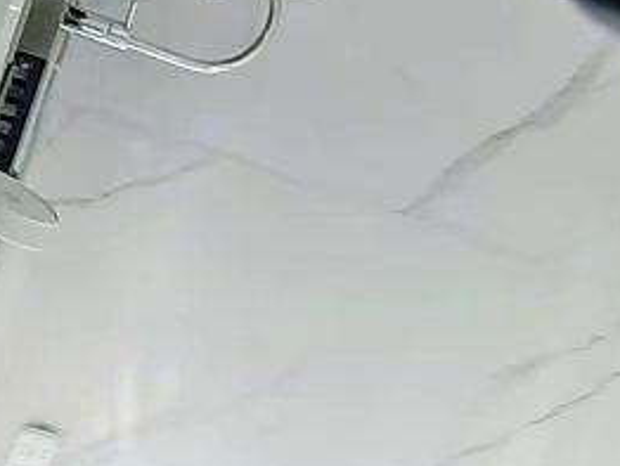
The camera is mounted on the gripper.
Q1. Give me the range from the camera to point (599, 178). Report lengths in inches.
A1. 37.8 in

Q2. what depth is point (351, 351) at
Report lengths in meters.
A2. 0.959 m

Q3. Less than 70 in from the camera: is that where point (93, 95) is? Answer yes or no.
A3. yes

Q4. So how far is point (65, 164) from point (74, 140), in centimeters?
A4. 2.9 cm

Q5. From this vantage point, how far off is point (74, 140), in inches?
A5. 32.0 in

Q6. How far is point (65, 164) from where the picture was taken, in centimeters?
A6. 82.0 cm

